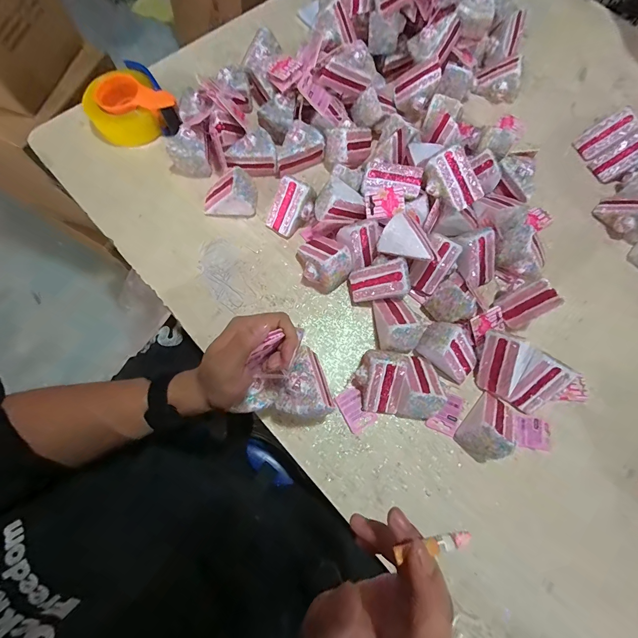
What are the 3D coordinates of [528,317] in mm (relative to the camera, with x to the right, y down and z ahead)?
(320, -3, 491)

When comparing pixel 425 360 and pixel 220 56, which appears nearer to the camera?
pixel 425 360

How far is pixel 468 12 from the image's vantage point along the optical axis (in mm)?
566

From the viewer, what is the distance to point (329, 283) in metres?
0.508

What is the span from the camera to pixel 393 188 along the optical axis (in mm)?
503

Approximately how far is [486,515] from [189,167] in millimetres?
725

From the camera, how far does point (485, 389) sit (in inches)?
19.23

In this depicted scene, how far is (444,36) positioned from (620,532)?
0.847 m

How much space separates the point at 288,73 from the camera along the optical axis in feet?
1.807

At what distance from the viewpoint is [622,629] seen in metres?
0.434

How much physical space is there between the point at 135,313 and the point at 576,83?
1189 millimetres

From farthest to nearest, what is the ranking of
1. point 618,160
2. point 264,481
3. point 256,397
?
1. point 618,160
2. point 264,481
3. point 256,397

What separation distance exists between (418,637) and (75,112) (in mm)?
885

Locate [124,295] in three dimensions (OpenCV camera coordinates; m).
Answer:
(-0.548, -0.065, 0.904)

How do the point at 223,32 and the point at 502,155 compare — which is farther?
the point at 223,32

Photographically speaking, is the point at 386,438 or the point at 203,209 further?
the point at 203,209

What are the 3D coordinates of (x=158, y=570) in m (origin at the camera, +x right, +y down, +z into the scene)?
(-0.178, 0.280, 0.358)

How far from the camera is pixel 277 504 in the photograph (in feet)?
1.451

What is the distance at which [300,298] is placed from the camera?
0.530 meters

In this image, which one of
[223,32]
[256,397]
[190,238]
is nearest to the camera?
[256,397]

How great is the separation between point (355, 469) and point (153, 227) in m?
0.504

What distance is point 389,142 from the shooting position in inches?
20.69

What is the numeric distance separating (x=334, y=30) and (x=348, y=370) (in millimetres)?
576
